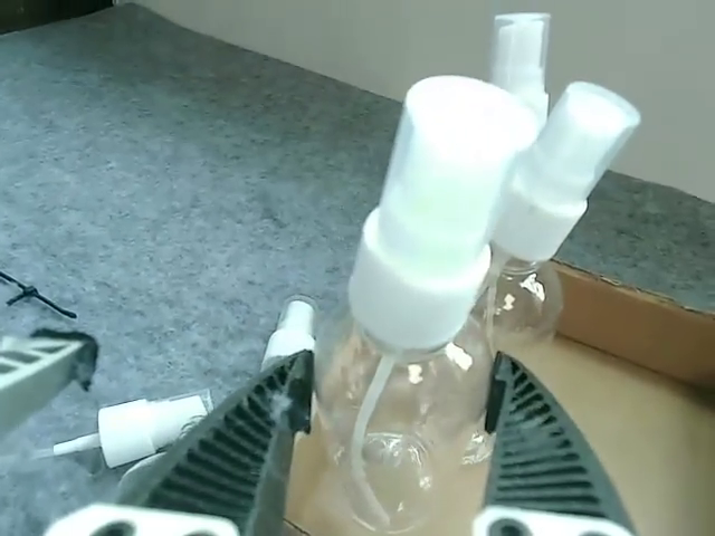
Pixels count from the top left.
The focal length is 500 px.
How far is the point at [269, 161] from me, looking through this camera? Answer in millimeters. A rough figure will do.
about 361 mm
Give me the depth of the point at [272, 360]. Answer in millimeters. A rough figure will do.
about 211 mm
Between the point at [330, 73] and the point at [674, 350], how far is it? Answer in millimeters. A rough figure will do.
about 373 mm
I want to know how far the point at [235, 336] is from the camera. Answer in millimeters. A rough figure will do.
about 245 mm
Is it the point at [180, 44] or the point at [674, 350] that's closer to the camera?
the point at [674, 350]
